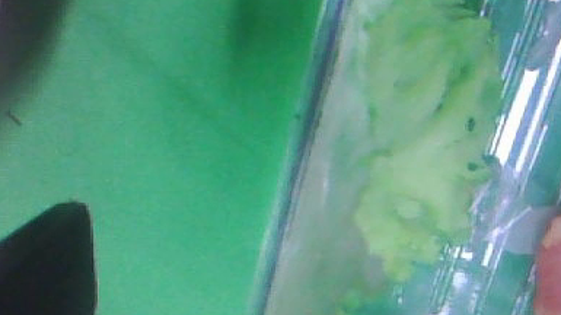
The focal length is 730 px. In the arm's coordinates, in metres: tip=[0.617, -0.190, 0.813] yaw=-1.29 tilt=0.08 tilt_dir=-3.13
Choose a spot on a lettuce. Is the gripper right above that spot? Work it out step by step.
Lettuce: at (420, 127)
Spot straight below the gripper: (347, 82)
Error right in the image ≈ 0.017 m
Error up in the image ≈ -0.005 m
Image right, in the arm's axes = (cos(yaw), sin(yaw)) = (cos(-1.29), sin(-1.29)) = (0.277, -0.961)
Image up, in the arm's axes = (-sin(yaw), cos(yaw)) = (0.961, 0.277)
Move = error right * image right + error up * image up = 0.017 * (0.277, -0.961) + (-0.005) * (0.961, 0.277) = (0.000, -0.018) m
Goal = tip + move = (0.617, -0.190) + (0.000, -0.018) = (0.617, -0.208) m
Length of the move = sqrt(0.000^2 + (-0.018)^2) = 0.018 m
Lined up (within 0.02 m)? 0.018 < 0.02, so yes
